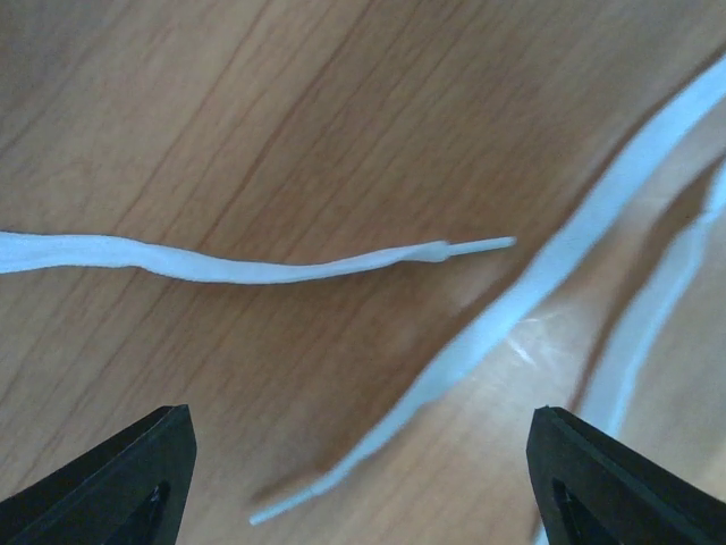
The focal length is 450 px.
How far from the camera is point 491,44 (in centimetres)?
10.6

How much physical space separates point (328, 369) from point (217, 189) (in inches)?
2.05

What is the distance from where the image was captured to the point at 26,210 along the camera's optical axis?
0.325ft

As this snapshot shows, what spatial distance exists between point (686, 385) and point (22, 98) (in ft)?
0.61

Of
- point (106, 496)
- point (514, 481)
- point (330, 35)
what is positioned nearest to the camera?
point (106, 496)

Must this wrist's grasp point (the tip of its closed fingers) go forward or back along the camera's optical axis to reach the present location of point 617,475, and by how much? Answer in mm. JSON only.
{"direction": "back", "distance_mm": 32}

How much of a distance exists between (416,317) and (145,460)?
0.07 meters

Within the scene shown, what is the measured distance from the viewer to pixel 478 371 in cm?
11.9

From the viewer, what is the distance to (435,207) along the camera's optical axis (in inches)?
4.37

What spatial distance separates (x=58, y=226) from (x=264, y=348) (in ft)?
0.18

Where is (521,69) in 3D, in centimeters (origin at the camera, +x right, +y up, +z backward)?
(4.0, 5.0, -10.8)

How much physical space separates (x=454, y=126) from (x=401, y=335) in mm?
54

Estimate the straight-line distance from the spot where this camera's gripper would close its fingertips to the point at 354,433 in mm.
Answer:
24

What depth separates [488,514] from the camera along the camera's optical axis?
12.7 cm

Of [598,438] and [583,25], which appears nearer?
[598,438]

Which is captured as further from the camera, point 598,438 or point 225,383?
point 225,383

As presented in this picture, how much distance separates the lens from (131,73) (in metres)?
0.10

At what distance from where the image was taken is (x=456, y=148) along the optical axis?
109 millimetres

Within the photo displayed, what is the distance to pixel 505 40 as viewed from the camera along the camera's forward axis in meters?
0.11

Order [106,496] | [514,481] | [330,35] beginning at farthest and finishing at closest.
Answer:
1. [514,481]
2. [330,35]
3. [106,496]

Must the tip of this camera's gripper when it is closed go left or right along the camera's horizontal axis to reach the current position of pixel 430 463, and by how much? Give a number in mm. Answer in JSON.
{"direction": "right", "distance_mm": 19}

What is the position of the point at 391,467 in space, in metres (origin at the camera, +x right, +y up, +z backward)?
(0.009, -0.052, -0.121)

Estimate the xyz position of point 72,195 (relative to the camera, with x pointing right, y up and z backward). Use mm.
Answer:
(-65, 18, -100)

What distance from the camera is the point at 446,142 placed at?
109mm

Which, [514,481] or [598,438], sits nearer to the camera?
[598,438]

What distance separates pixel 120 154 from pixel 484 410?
112mm

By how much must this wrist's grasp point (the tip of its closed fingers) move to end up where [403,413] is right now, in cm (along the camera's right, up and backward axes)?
(1.1, -0.3, -2.3)
